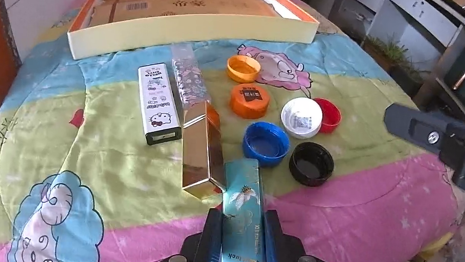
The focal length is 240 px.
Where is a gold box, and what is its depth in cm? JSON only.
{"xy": [203, 175], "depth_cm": 12.3}
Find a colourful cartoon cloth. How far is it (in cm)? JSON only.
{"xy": [72, 196], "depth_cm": 11.5}
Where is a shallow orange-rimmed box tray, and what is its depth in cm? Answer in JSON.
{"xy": [106, 26], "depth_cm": 17.6}
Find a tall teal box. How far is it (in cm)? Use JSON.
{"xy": [243, 259], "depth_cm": 10.6}
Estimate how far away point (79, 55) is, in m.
0.18
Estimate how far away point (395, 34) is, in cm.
122.8
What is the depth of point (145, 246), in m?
0.11
